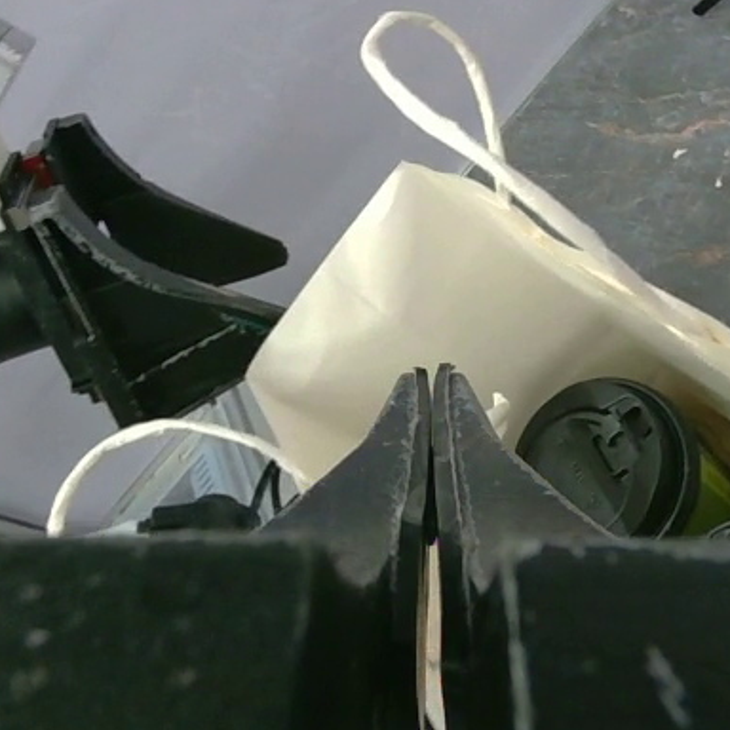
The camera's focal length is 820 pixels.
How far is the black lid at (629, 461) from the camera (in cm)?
35.9
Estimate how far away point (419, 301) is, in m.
0.34
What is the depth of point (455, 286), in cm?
34.2
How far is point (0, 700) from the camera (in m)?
0.03
